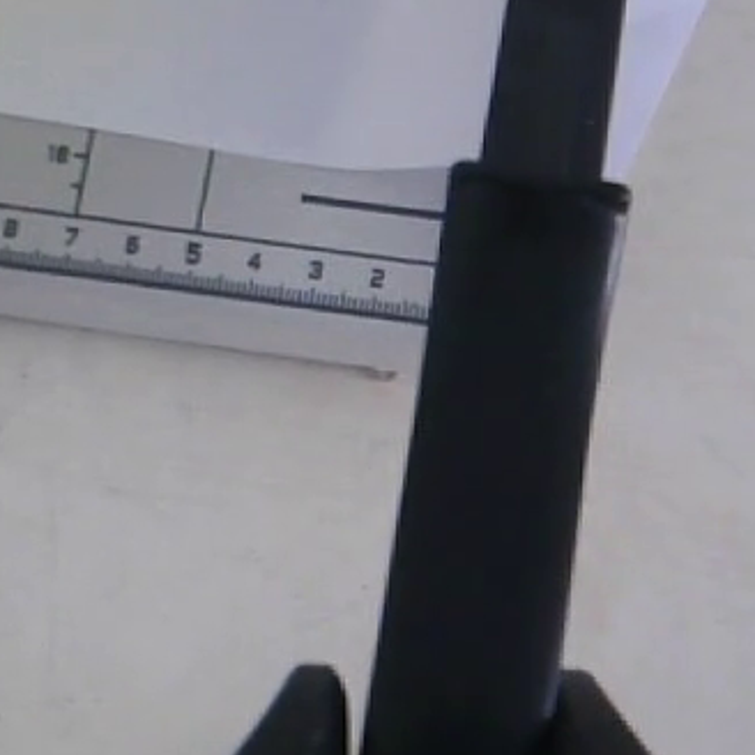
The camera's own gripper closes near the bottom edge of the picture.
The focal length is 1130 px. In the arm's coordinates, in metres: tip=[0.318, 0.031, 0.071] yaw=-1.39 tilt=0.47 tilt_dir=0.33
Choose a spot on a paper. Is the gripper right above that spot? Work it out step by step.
Paper: at (341, 54)
Spot straight below the gripper: (435, 753)
Error right in the image ≈ -0.020 m
Error up in the image ≈ 0.102 m
Image right, in the arm's axes = (cos(yaw), sin(yaw)) = (cos(-1.39), sin(-1.39)) = (0.180, -0.984)
Image up, in the arm's axes = (-sin(yaw), cos(yaw)) = (0.984, 0.180)
Move = error right · image right + error up · image up = -0.020 · (0.180, -0.984) + 0.102 · (0.984, 0.180) = (0.097, 0.038) m
Goal = tip + move = (0.318, 0.031) + (0.097, 0.038) = (0.415, 0.069) m
Distance to move = √(0.097² + 0.038²) = 0.104 m
Lined up (within 0.02 m)? 0.104 ≥ 0.02, so no
